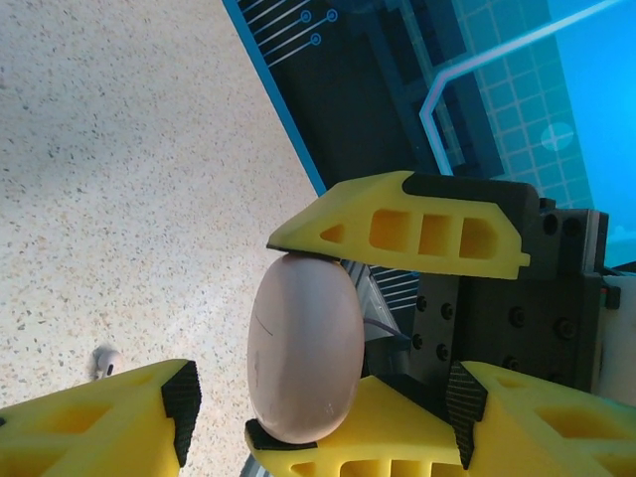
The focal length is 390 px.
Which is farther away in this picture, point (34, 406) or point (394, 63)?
point (394, 63)
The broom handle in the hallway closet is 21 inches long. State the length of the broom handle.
The broom handle is 21 inches long.
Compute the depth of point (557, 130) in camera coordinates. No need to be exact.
23 inches
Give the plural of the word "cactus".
Cacti or cactuses
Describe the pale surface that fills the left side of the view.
A speckled, off-white surface
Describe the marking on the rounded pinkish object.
It has a short, thin dark line on its side.
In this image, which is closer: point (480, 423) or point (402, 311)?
point (480, 423)
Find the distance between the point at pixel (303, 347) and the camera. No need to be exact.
3 inches
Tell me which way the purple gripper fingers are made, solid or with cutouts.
With cutouts, but they're yellow, not purple.
